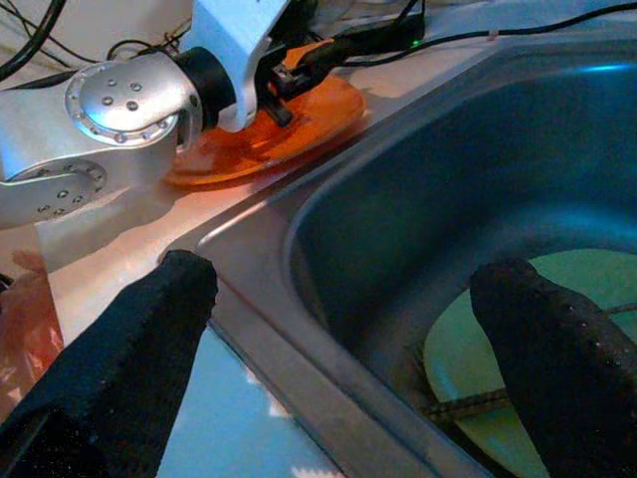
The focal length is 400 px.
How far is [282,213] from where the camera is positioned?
0.902ft

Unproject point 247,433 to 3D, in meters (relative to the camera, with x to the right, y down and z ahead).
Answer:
(-0.026, 0.074, 0.148)

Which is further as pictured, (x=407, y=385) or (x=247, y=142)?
(x=247, y=142)

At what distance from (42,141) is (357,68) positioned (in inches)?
16.38

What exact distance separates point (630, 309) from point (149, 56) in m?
0.378

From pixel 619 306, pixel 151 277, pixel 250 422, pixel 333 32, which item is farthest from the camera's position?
pixel 333 32

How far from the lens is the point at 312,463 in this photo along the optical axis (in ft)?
0.433

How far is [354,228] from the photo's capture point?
1.020 ft

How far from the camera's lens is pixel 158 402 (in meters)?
0.072

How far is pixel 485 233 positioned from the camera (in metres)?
0.399

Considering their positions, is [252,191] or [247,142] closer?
[252,191]

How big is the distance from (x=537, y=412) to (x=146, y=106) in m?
0.226

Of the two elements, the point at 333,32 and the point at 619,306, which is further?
the point at 333,32

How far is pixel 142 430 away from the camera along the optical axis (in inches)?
2.66

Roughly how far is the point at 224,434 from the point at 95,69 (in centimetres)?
19.8

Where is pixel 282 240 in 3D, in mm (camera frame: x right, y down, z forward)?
(-22, 4, 252)

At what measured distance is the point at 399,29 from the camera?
531 mm

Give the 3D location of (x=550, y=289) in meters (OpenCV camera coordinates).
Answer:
(0.046, 0.011, 0.078)

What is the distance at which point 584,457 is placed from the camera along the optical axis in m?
0.066

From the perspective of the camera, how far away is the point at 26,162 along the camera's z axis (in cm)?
19.7

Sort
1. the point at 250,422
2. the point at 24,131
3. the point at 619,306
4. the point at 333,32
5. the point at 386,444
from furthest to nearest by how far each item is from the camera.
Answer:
the point at 333,32, the point at 619,306, the point at 24,131, the point at 250,422, the point at 386,444

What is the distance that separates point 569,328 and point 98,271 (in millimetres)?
291

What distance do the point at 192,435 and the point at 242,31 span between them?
0.206 metres
